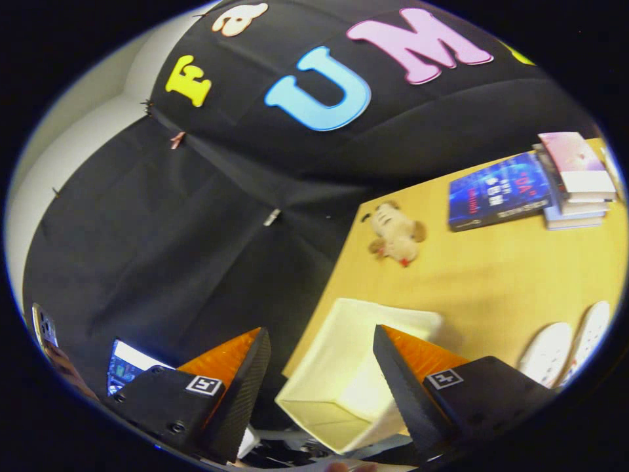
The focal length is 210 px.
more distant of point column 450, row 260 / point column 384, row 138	Point column 384, row 138
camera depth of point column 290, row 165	91.2 centimetres
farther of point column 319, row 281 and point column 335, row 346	Point column 319, row 281
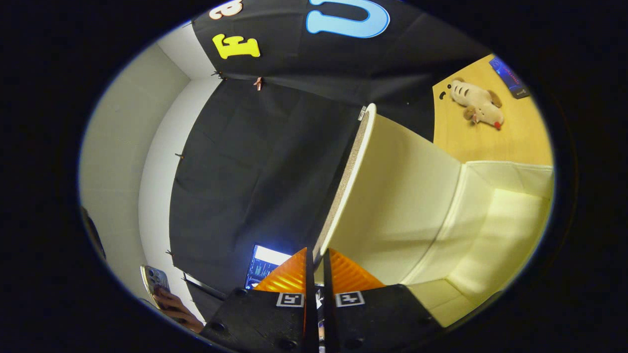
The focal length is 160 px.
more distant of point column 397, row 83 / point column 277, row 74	Point column 277, row 74
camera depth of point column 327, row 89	86.4 centimetres
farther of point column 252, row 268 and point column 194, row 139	Point column 194, row 139
